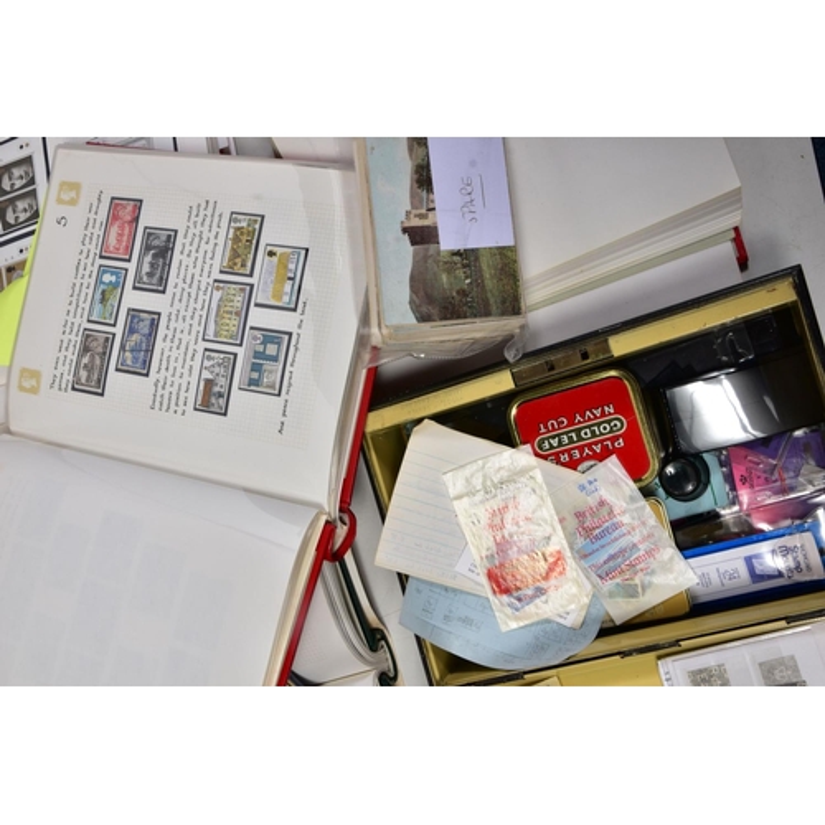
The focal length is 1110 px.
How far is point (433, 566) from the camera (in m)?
0.811
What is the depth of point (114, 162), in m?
0.833
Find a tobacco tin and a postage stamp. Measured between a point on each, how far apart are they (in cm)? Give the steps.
Tobacco tin: pixel (588, 424), depth ≈ 80.8 cm
Postage stamp: pixel (264, 362), depth ≈ 79.2 cm
Difference across the image ≈ 23.8 cm
Depth difference = 80.8 − 79.2 = 1.6 cm
Straight-line distance = √(difference across the image² + depth difference²) = √(23.8² + 1.6²) = 23.9 cm
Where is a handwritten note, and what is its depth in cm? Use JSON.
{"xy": [471, 192], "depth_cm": 76.9}
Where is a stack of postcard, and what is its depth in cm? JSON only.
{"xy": [439, 245], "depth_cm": 75.8}
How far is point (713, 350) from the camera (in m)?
0.786
